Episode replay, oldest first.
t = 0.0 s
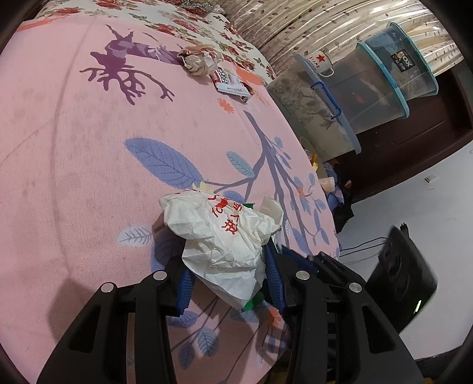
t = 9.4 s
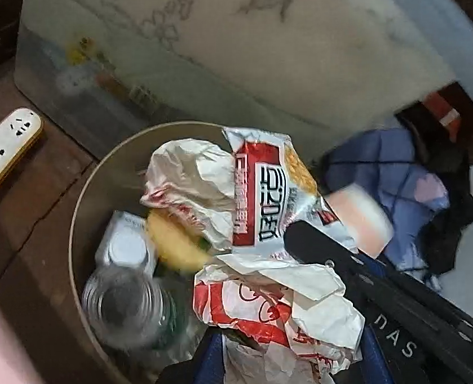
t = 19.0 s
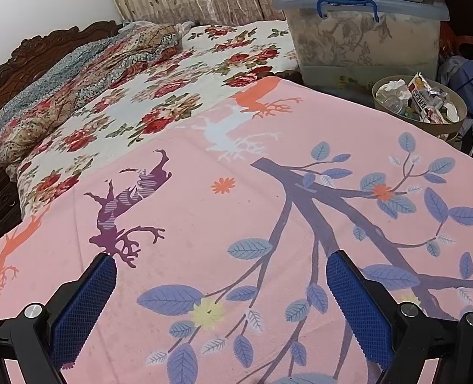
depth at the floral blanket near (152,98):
94 cm
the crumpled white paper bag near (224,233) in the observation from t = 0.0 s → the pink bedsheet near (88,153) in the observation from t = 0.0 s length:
10 cm
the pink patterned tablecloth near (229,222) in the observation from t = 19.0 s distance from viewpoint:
31 cm
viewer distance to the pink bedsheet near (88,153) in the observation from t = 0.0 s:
9 cm
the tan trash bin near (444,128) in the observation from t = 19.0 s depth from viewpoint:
35 cm
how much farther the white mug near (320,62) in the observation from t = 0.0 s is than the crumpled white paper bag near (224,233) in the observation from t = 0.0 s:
40 cm
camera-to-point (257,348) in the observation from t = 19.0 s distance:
20 cm
